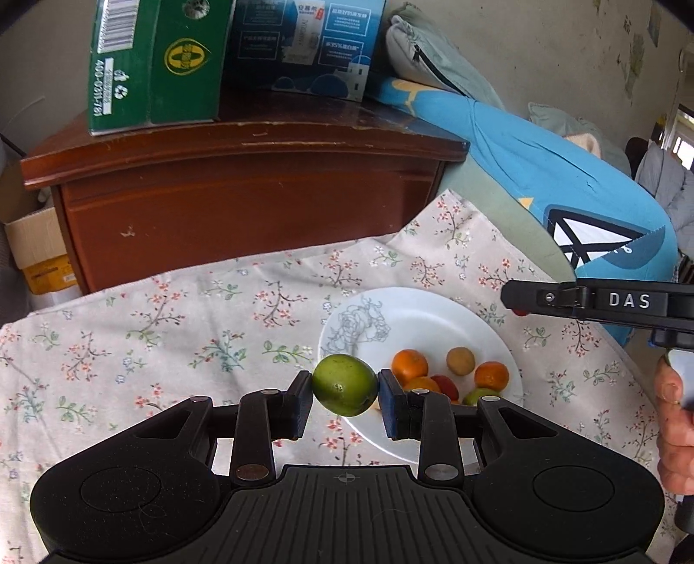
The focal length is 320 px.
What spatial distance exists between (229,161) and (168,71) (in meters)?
0.105

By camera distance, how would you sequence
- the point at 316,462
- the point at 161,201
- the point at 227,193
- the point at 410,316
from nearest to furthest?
the point at 316,462 → the point at 161,201 → the point at 227,193 → the point at 410,316

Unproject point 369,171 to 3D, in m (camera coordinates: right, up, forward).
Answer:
(0.024, 0.147, 0.349)

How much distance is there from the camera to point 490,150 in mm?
343

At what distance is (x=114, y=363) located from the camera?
0.230 meters

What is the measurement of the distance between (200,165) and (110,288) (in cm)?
16.3

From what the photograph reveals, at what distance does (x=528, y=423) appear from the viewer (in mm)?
79

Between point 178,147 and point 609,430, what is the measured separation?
20.77 inches

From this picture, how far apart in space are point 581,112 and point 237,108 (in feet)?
4.541

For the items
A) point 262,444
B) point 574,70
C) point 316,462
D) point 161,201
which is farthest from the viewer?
point 574,70

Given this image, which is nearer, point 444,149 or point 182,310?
point 182,310

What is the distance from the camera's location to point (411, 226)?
0.424 m

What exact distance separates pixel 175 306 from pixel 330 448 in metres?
0.197

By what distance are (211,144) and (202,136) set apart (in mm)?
12

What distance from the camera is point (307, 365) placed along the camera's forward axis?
27.9 centimetres

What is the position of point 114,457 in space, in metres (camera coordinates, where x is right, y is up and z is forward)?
(-0.055, -0.037, 0.055)

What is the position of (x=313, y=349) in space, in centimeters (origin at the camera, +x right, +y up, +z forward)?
(-3.1, -4.5, 29.4)

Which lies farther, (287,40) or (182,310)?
(287,40)

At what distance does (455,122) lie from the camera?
1.248 ft

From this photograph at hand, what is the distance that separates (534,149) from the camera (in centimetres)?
29.3

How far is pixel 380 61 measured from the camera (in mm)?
485

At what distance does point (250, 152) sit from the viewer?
25.4cm

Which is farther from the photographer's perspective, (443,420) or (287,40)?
(287,40)
